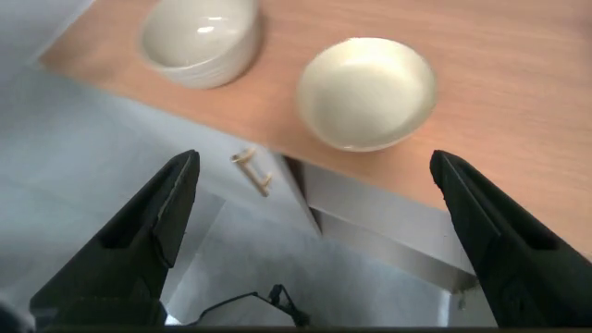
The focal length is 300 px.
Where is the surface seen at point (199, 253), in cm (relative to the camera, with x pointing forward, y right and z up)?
(109.3, -34.6, -31.9)

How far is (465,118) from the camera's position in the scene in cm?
26.8

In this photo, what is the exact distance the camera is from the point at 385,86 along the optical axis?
30.5 cm

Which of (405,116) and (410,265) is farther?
(410,265)

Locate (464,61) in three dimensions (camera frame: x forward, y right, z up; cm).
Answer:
(30.0, 17.0, 10.5)

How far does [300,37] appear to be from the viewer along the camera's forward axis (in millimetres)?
370

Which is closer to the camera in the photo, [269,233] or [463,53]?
[463,53]

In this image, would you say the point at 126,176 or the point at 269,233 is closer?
the point at 126,176

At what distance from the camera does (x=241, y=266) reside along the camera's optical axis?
3.423 ft

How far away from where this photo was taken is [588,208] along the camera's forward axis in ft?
0.72

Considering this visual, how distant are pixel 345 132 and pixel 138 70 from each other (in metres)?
0.30

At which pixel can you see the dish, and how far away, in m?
(368,93), 0.304 m

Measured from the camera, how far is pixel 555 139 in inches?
9.54

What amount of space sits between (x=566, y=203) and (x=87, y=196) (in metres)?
0.80

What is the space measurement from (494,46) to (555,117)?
97 mm

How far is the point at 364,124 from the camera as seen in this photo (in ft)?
0.94

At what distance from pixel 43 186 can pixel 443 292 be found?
100.2cm

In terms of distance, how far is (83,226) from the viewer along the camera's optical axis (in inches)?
26.91
